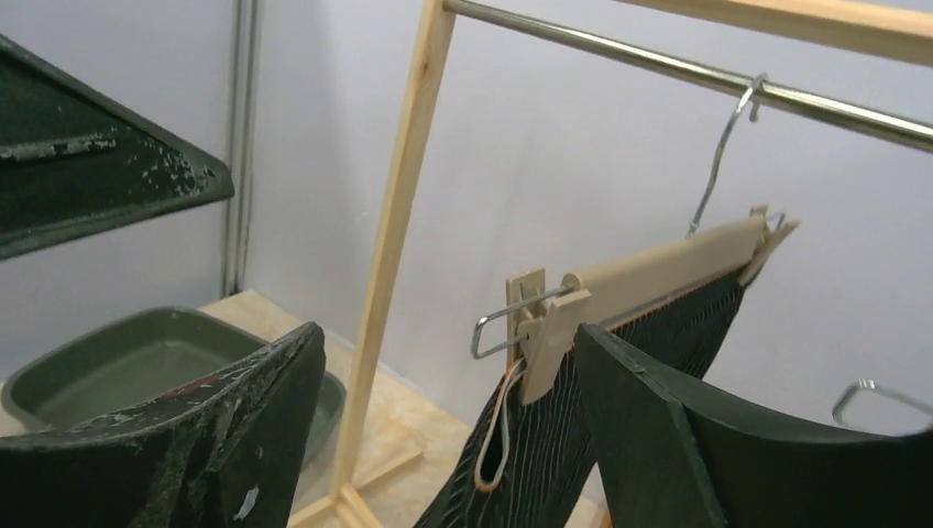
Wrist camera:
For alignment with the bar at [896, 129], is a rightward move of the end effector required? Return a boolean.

true

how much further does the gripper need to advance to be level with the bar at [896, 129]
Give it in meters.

0.089 m

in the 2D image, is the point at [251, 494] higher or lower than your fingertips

lower

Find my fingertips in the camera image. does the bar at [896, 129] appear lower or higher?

higher

